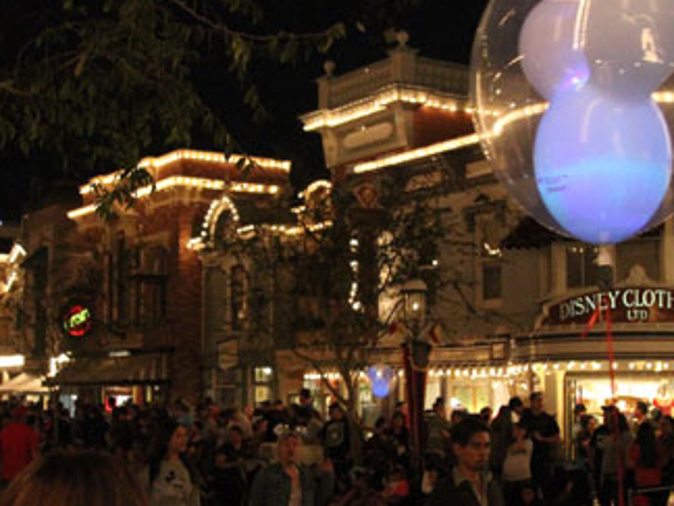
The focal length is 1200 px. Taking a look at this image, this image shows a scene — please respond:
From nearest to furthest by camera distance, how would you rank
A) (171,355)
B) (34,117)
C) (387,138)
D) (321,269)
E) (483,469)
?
(483,469), (34,117), (321,269), (387,138), (171,355)

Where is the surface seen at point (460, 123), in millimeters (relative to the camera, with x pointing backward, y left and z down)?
(-31163, -3181, -3315)

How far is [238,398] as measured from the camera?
124ft

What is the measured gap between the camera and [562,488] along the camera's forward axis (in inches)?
597

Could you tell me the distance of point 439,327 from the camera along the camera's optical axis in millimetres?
28428

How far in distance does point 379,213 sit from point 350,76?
793 cm

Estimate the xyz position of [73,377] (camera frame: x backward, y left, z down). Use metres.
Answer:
(-44.67, 9.83, 4.66)

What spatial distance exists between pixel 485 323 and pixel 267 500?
19.0 m

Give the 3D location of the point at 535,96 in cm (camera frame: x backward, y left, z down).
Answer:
(-793, -130, -102)

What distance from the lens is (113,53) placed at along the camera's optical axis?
875cm

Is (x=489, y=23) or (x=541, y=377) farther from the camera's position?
(x=541, y=377)

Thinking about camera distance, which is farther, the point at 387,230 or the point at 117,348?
the point at 117,348

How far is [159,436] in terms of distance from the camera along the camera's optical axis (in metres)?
9.81

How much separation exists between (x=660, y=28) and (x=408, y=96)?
23.2 meters

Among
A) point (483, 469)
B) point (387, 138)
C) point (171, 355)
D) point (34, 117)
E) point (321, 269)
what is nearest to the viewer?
point (483, 469)

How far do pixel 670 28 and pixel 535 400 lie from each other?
1018 cm

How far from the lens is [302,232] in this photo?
2623cm

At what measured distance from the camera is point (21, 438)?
14.5 meters

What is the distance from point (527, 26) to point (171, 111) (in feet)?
8.75

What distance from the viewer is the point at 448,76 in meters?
31.8

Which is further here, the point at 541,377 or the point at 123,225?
the point at 123,225

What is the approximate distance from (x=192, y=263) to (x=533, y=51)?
1294 inches

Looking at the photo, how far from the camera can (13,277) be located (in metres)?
52.6
